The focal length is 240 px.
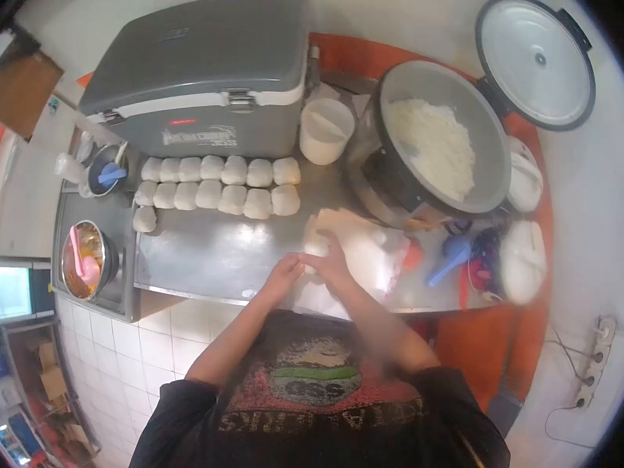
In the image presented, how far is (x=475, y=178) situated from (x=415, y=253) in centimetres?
28.8

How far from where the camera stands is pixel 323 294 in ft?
2.10

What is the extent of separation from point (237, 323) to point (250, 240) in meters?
0.27

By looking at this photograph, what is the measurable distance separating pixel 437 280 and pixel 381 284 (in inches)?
8.53

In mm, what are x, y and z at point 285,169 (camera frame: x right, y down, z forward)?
(-72, -181, 650)

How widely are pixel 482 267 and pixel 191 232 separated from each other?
0.90 metres

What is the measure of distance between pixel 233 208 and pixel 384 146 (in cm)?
43.1

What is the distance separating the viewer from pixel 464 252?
2.249 ft

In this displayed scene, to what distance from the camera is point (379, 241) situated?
2.199 ft

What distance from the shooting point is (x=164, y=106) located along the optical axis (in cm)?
33.2

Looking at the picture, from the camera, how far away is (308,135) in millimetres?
549

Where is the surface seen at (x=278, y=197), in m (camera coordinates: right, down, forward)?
(-0.091, -0.098, 0.640)

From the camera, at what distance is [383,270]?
0.65 meters

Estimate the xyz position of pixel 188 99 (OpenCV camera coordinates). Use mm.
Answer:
(-213, -239, 329)

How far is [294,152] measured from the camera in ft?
2.15

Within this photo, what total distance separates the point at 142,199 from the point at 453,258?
103.0 cm

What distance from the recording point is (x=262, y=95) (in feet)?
1.10

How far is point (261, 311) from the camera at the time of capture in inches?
18.10
